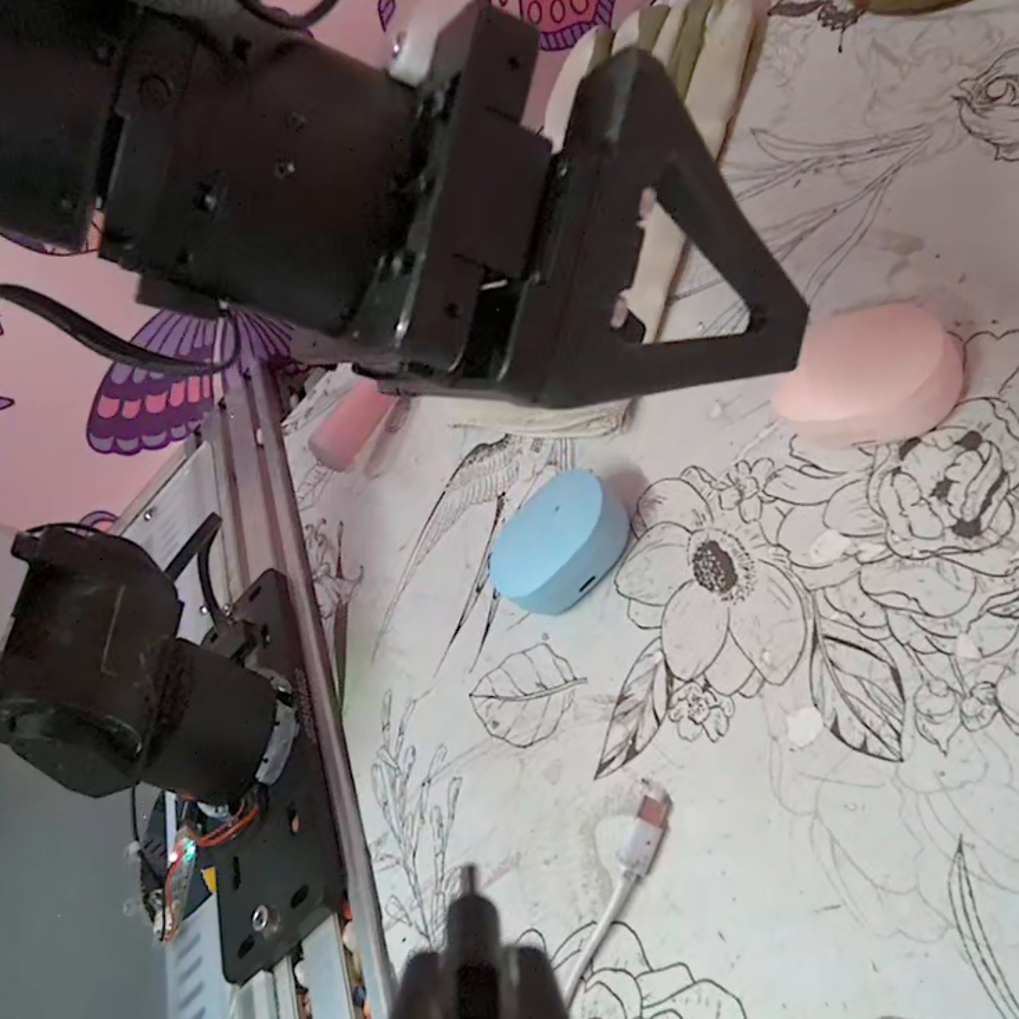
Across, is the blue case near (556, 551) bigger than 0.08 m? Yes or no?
no
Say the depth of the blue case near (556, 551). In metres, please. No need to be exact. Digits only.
0.36
